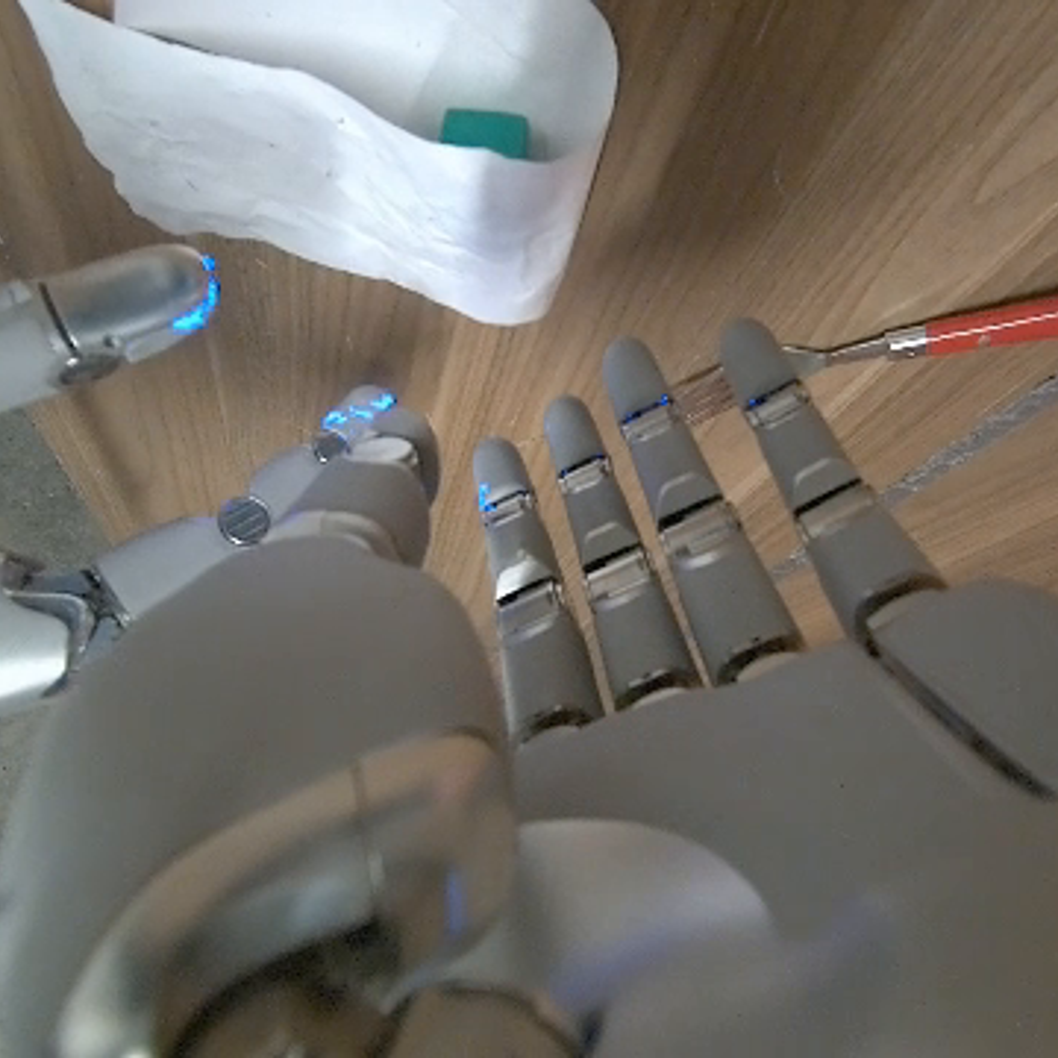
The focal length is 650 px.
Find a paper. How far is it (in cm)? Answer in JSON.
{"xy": [254, 104], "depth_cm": 19.4}
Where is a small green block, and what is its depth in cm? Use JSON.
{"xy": [495, 130], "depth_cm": 20.0}
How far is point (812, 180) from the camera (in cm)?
21.4
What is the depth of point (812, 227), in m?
0.23
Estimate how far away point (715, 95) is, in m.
0.19
